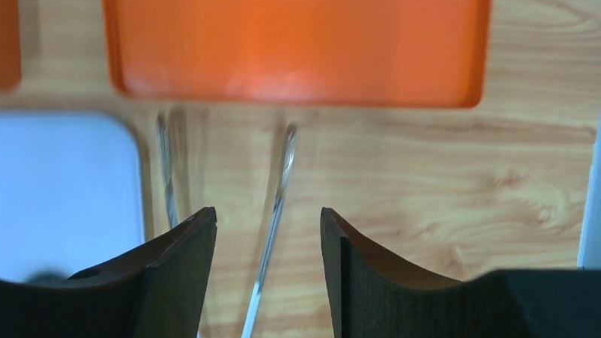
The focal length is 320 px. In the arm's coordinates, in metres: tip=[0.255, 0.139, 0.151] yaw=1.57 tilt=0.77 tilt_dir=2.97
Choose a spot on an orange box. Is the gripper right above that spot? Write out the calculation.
Orange box: pixel (385, 51)
Going straight down, the gripper lands at: (248, 179)
Gap right in the image ≈ 0.123 m
Gap up in the image ≈ 0.114 m
Image right, in the arm's axes = (cos(yaw), sin(yaw)) = (cos(1.57), sin(1.57)) = (0.001, 1.000)
Image up, in the arm's axes = (-sin(yaw), cos(yaw)) = (-1.000, 0.001)
Move = gap right × image right + gap up × image up = 0.123 × (0.001, 1.000) + 0.114 × (-1.000, 0.001) = (-0.114, 0.123) m
New position = tip + move = (0.255, 0.139) + (-0.114, 0.123) = (0.141, 0.262) m
Length of the move = √((-0.114)² + 0.123²) = 0.168 m
Lined up (within 0.02 m)? 0.168 ≥ 0.02, so no
